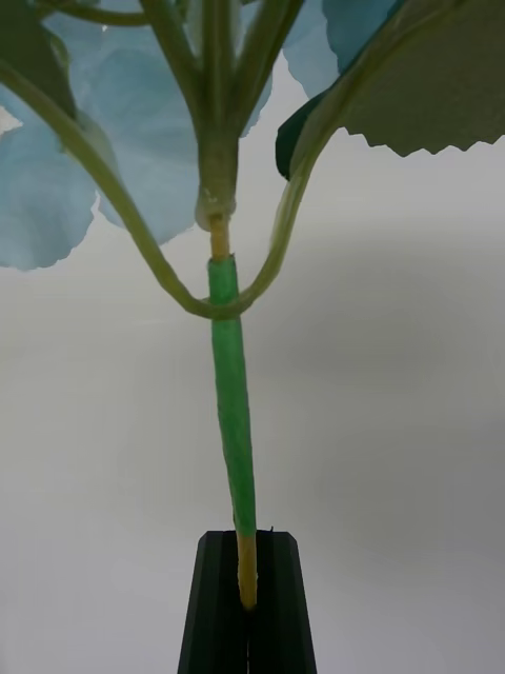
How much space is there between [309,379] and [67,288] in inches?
7.12

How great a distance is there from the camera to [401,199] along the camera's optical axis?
10.92 inches

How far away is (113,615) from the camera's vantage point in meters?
0.323

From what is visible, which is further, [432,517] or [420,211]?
[432,517]

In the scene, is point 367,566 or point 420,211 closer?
point 420,211

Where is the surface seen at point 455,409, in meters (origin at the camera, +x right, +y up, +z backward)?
(0.150, -0.053, -0.300)

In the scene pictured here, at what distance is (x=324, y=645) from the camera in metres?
0.330

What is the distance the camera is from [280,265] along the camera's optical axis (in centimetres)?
28.3

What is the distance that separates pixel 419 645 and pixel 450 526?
10.7 centimetres

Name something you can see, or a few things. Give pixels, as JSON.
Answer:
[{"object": "blue flower", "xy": [126, 159]}]

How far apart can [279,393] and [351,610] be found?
0.189m

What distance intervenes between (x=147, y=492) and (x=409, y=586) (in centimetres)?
21.8

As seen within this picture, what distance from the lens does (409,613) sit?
32.6 cm

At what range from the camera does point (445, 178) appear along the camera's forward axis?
10.85 inches

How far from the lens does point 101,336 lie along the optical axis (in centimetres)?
29.0

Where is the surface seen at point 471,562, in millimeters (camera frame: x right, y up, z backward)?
(173, -177, -319)

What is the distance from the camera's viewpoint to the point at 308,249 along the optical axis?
282mm
